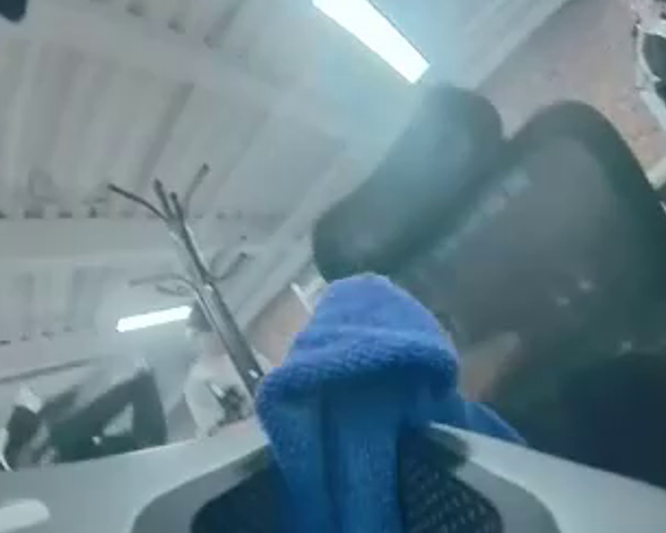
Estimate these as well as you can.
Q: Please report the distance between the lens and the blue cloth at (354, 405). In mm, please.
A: Estimated at 88 millimetres.
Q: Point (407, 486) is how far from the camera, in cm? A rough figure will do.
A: 9 centimetres from the camera.
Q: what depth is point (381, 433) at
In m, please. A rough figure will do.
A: 0.09 metres.
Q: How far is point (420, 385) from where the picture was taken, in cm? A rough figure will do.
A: 9 centimetres or so.
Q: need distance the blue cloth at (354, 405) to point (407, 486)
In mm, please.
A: About 31 millimetres.
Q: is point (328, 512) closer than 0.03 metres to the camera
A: No
